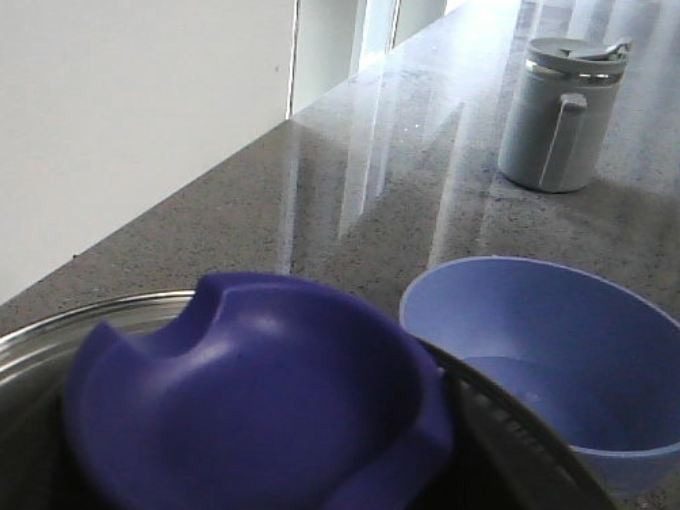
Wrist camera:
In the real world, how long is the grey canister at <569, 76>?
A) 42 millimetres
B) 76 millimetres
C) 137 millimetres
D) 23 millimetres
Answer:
C
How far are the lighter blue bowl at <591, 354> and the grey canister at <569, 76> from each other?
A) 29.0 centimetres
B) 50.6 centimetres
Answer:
A
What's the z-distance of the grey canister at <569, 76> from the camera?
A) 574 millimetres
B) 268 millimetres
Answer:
A
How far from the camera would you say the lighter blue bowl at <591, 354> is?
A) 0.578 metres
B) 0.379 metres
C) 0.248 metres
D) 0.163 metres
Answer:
B
